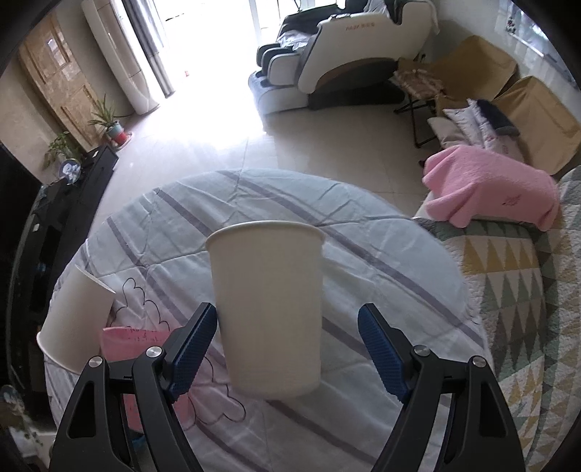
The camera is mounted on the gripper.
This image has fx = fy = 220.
* **the white paper cup at column 269, row 309 width, estimated:** 6 cm
* **depth at the round tabletop at column 381, row 254:** 16 cm
* **dist the white paper cup at column 269, row 309 to the round tabletop at column 381, row 254:** 10 cm
